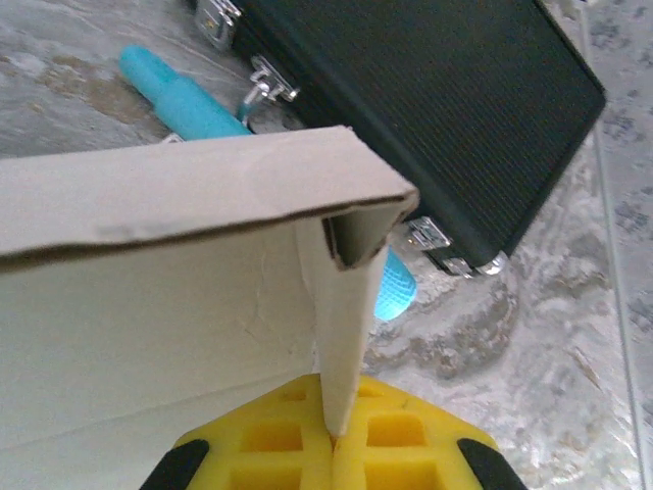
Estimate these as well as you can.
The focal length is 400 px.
Which way, right or left, is the wrong direction to pan the camera to centre the black hard case at (429, 102)?

left

If this photo were cut into a left photo and a right photo, which one, left or right, would the black hard case at (429, 102) mostly be missing from?

left

